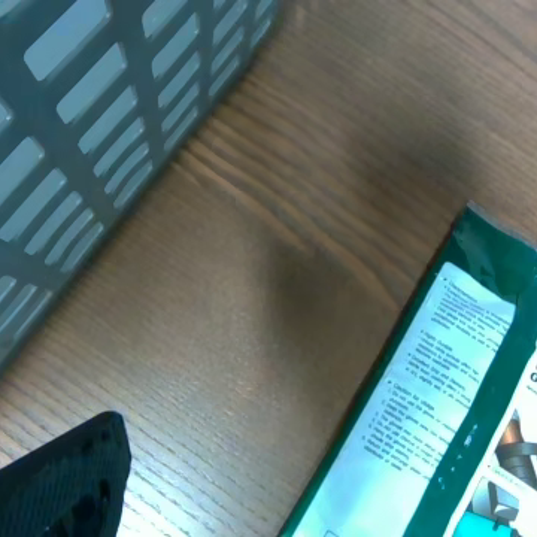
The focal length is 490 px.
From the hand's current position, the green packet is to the right.
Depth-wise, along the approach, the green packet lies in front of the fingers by 16.3 centimetres.
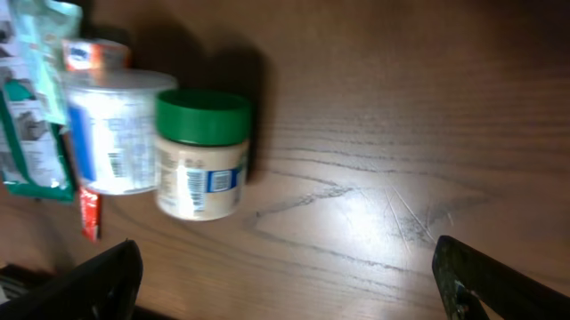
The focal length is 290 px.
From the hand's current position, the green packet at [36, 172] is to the left.
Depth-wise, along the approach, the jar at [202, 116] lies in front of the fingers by 9.9 centimetres.
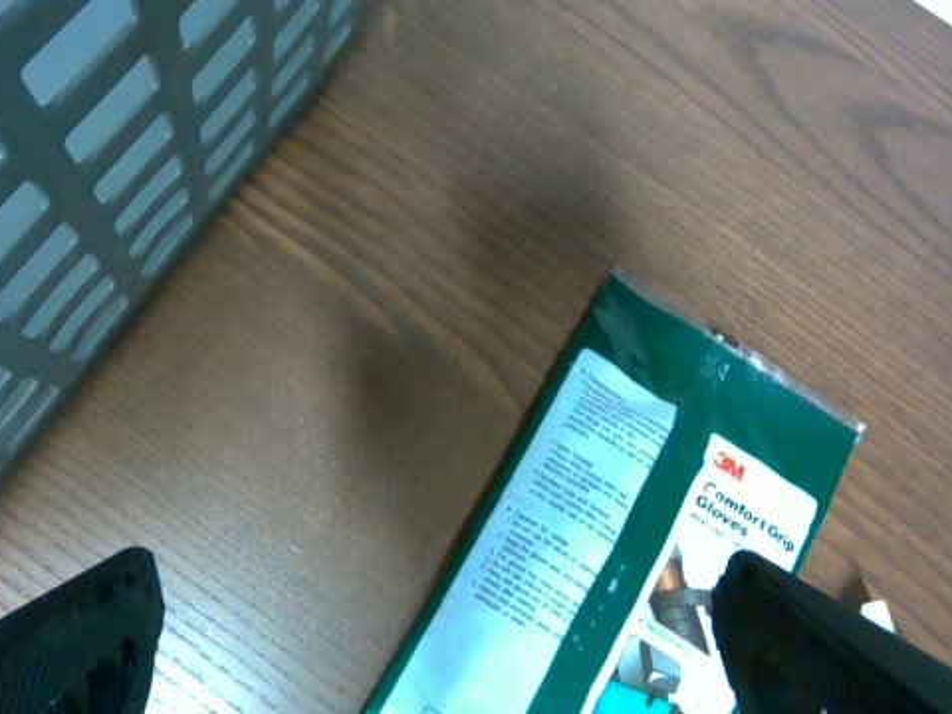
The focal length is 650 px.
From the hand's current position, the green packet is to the right.
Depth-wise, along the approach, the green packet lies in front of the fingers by 16.2 centimetres.
